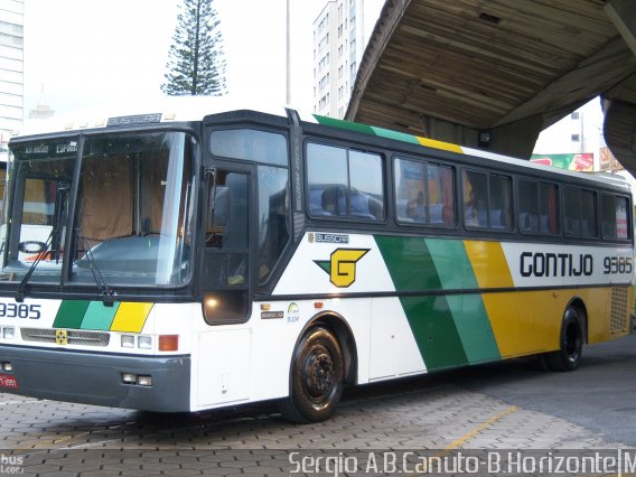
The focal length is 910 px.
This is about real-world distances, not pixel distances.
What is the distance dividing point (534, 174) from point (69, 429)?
822 cm

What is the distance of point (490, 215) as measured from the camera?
12935 mm

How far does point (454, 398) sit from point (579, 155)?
229 ft

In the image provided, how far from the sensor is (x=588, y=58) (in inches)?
876

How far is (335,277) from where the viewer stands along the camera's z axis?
987cm

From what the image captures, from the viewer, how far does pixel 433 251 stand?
37.9 ft

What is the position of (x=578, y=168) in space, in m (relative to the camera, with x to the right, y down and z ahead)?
(21.95, -5.90, 77.20)

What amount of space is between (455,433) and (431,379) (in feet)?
16.2

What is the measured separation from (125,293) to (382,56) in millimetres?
19251

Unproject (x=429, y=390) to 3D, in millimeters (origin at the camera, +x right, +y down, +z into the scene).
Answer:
(1544, 2103, 12653)

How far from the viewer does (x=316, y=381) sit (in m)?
9.51

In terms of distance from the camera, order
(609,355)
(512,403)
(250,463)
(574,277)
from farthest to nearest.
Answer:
(609,355)
(574,277)
(512,403)
(250,463)

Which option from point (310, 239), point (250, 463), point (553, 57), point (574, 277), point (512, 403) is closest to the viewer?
point (250, 463)

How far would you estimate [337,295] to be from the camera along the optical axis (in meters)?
9.90

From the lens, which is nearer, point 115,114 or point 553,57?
point 115,114

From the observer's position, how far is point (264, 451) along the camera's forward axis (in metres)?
8.12

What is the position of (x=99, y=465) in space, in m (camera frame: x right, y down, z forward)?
(-1.78, 1.85, 7.39)

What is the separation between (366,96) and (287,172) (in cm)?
2338

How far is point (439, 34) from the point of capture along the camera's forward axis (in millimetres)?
22821

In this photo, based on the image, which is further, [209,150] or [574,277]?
[574,277]

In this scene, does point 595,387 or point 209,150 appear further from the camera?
point 595,387

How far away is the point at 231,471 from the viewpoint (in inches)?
286

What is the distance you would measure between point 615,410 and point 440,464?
3804mm
